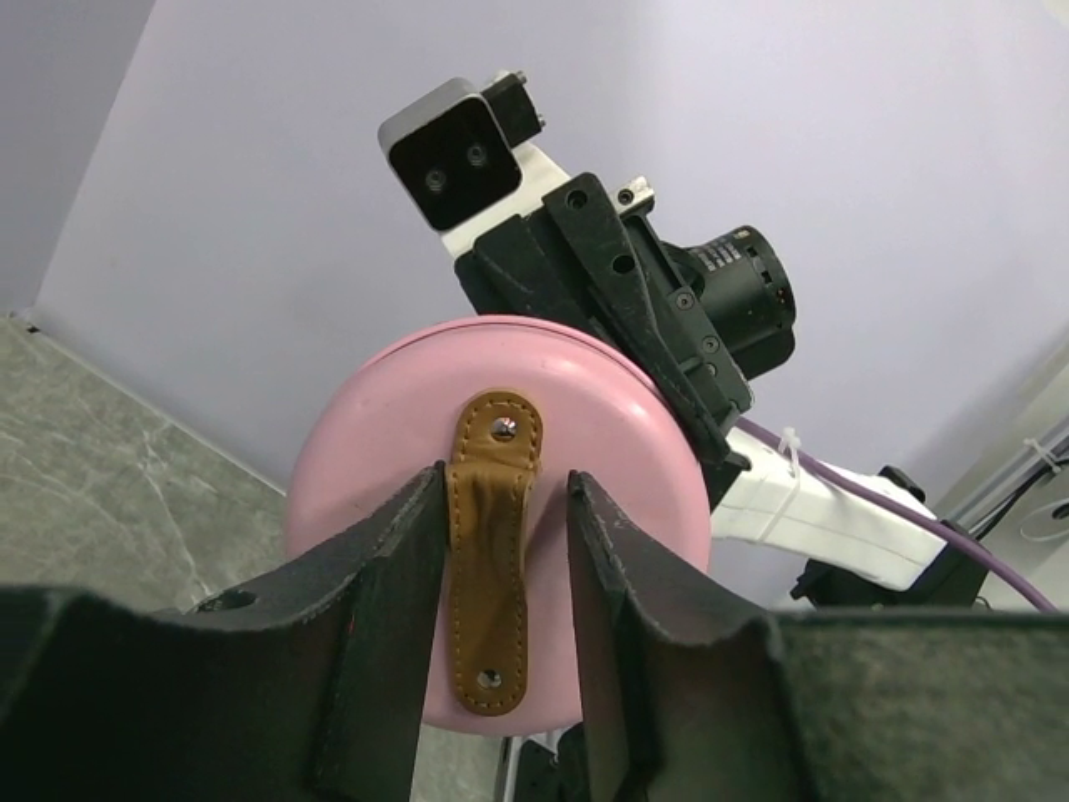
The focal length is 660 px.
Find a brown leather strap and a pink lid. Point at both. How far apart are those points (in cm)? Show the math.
Brown leather strap: at (491, 472), depth ≈ 14.2 cm
Pink lid: at (388, 425), depth ≈ 15.4 cm
Offset across the image ≈ 2.7 cm
Depth offset = 15.4 - 14.2 = 1.2 cm
Total distance = √(offset across the image² + depth offset²) = √(2.7² + 1.2²) = 3.0 cm
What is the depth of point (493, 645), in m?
0.15
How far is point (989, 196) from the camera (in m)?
0.66
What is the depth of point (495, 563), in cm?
14.7
